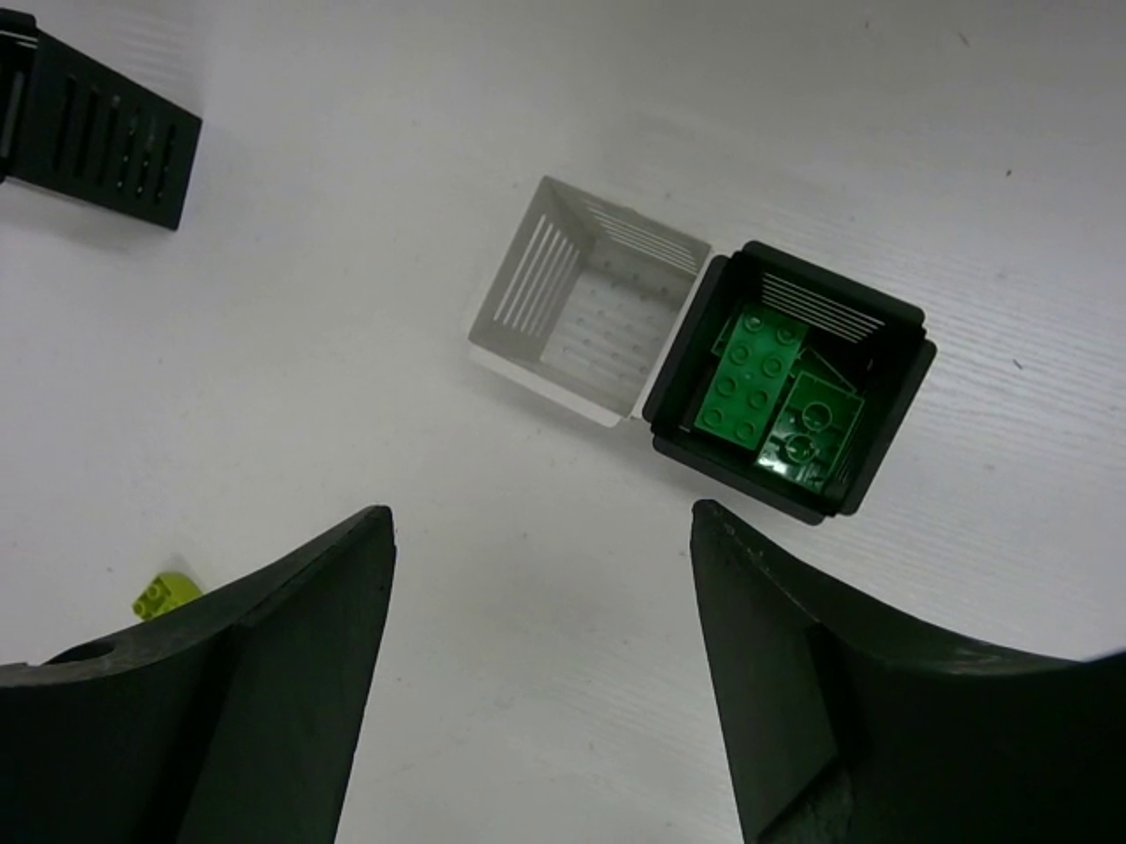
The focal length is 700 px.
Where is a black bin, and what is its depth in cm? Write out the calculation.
Pixel: (889, 414)
Opposite edges: (679, 328), (896, 432)
Size in the image = sqrt((896 - 679)^2 + (432 - 328)^2) = 241 px
Actual size ≈ 8.5 cm
Depth = focal length * actual size / size in the image = 700 * 8.5 / 241 = 24.7 cm
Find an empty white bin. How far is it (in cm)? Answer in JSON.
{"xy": [590, 317], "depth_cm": 37.7}
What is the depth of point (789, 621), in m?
0.084
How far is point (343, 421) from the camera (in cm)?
41.8
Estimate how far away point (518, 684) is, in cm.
39.1
